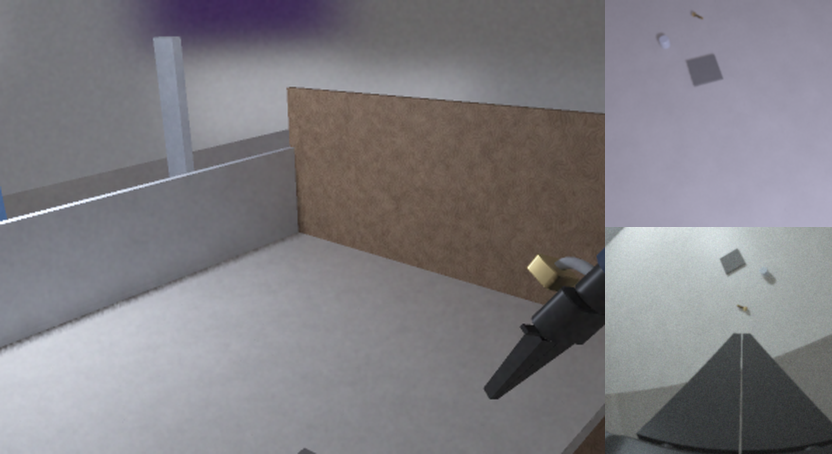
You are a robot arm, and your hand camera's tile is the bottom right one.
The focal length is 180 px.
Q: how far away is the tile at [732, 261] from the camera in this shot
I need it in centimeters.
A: 46.0 centimeters.
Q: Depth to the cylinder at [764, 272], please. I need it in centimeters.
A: 39.4 centimeters.
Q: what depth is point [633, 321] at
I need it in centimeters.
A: 64.9 centimeters.
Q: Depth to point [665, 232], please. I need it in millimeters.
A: 663 millimeters.
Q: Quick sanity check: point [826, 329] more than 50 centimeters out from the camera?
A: No.
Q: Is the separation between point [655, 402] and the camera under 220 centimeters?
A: Yes.
